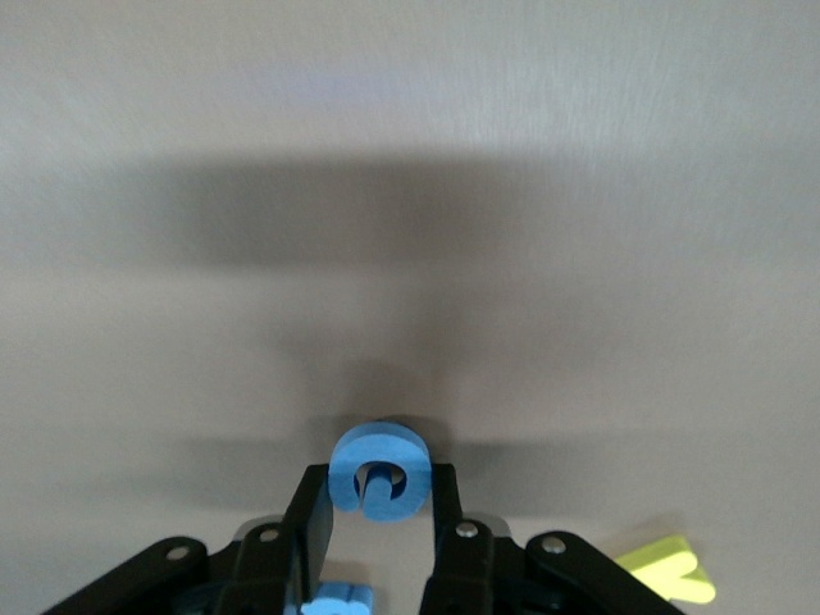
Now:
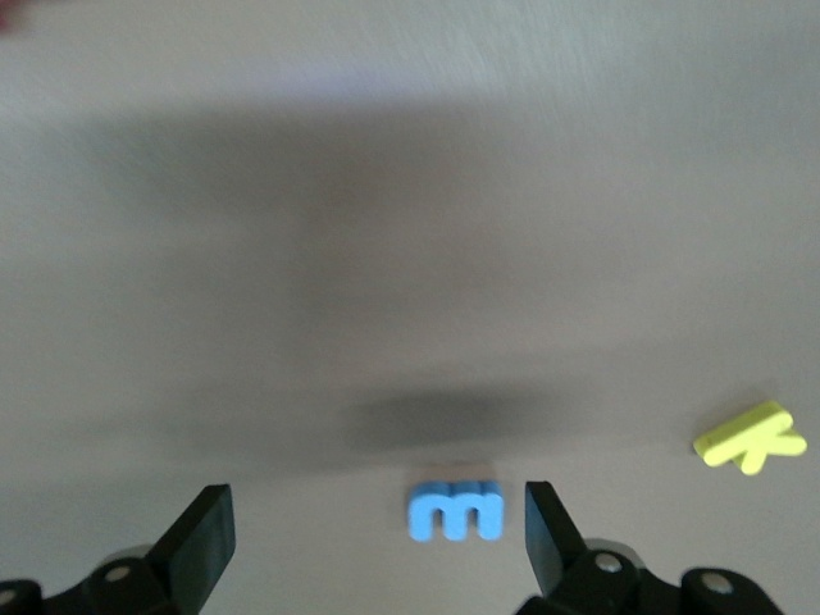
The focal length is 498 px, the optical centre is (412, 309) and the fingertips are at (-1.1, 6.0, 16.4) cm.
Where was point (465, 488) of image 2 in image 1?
[332, 592]
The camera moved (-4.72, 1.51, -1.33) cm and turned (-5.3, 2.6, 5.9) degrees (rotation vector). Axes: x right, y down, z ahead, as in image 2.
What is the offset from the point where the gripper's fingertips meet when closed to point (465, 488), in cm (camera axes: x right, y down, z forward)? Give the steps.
Match in image 1: (332, 592)
Lens distortion: small
With the camera's turn undone = (332, 592) rotated by (5.3, -2.6, -5.9) degrees = (339, 543)
Parallax in x = 339 − 465 = -126 px
Pixels from centre = 339 − 412 = -73 px
Depth = (focal length × move right − pixels from centre × move ahead) / parallax = (498 × (-4.72) − (-73) × (-1.33)) / (-126) = (-2350.56 − 97.09) / (-126) = -2447.65 / (-126) = 19.4 cm
Right of the camera = (x − centre x) × depth / focal length = (465 − 412) × 19.4 / 498 = 2.1 cm
Down from the camera = (y − centre y) × depth / focal length = (488 − 309) × 19.4 / 498 = 7.0 cm
Offset = (right, down, depth) − fingertips = (2.1, 7.0, 19.4) − (-1.1, 6.0, 16.4) = (3.2, 1.0, 3.0) cm
Between the fingers? no
